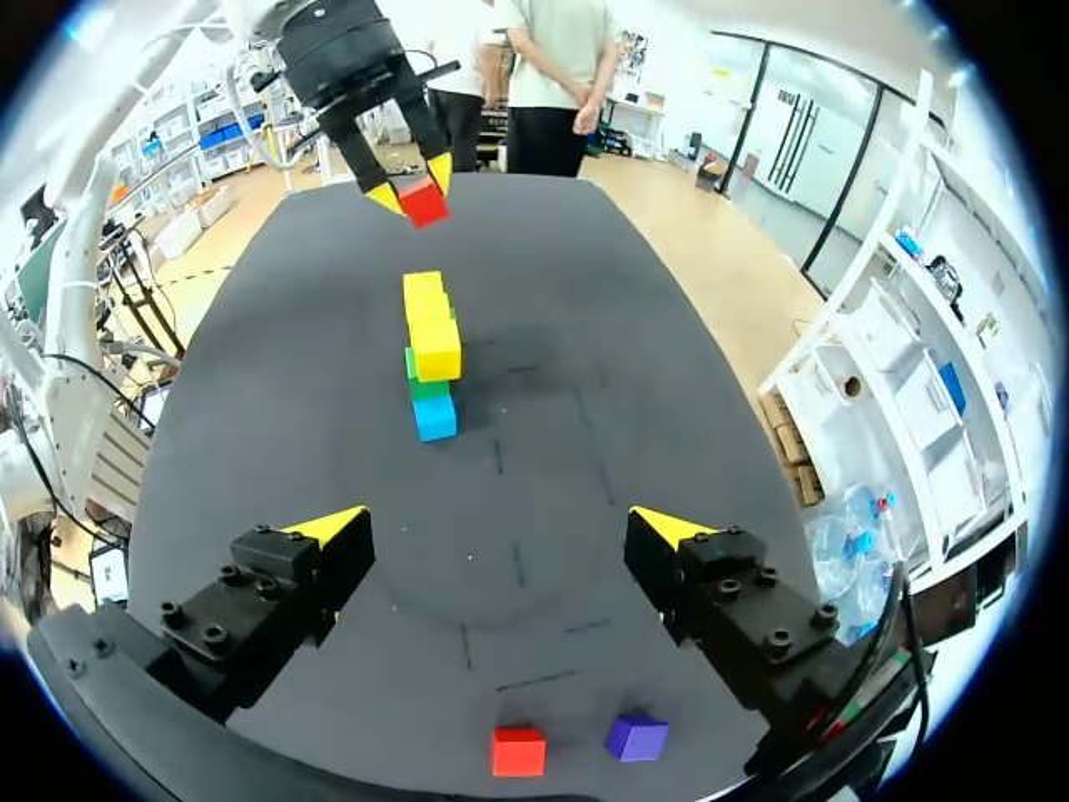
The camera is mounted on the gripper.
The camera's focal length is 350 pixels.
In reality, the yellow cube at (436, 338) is 2.9 cm wide.
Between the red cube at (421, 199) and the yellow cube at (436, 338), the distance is 11.1 cm.
